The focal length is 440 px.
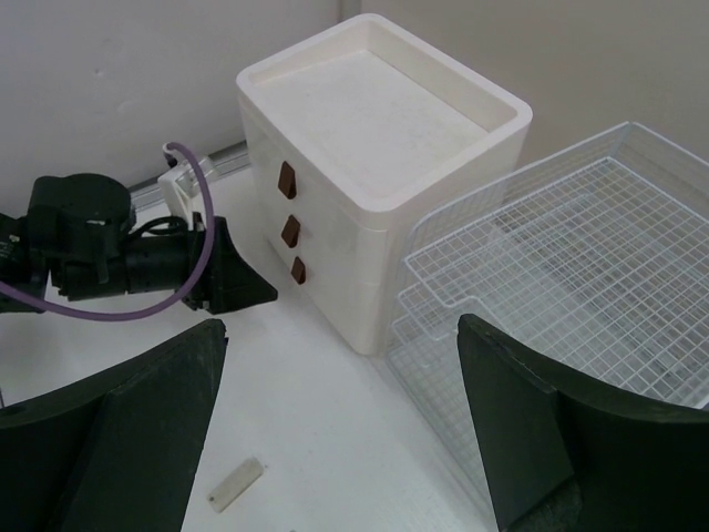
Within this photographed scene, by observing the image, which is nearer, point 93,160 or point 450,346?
point 450,346

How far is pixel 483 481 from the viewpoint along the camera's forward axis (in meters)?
0.466

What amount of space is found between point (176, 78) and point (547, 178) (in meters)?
0.609

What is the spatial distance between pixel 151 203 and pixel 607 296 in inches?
27.60

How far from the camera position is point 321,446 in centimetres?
48.6

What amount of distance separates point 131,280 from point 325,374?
0.246 m

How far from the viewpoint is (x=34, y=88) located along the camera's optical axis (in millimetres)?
619

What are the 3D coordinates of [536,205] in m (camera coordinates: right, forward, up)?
(0.232, 0.563, 0.082)

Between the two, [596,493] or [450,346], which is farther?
[450,346]

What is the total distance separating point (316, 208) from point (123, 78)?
0.469m

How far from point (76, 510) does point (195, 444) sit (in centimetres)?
5.0

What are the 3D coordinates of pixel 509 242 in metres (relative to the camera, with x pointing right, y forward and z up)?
(0.230, 0.660, 0.041)

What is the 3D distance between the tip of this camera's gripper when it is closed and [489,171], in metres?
0.308

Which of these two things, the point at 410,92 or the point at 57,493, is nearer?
the point at 57,493

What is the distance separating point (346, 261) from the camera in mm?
438

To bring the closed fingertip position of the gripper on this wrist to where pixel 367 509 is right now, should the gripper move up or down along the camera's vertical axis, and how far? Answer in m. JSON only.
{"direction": "down", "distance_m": 0.228}

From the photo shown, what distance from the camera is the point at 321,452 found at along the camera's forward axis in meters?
0.481

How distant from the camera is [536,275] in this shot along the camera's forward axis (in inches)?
24.68

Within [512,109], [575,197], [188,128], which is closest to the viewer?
[512,109]

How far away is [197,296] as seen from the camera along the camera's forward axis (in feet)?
1.427

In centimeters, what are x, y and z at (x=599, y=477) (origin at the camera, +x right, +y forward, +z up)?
(3.5, 6.3, -3.0)

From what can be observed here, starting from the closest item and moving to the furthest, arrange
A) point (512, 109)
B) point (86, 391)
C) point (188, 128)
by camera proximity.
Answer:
1. point (86, 391)
2. point (512, 109)
3. point (188, 128)

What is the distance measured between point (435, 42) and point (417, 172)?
39.6 centimetres

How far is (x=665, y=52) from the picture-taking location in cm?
43.3

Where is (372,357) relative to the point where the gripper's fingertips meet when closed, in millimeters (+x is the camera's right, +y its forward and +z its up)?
(25, 404, -92)

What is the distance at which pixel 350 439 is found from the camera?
491mm

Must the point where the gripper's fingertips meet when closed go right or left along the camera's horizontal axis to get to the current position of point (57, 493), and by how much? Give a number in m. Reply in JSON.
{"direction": "left", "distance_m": 0.040}
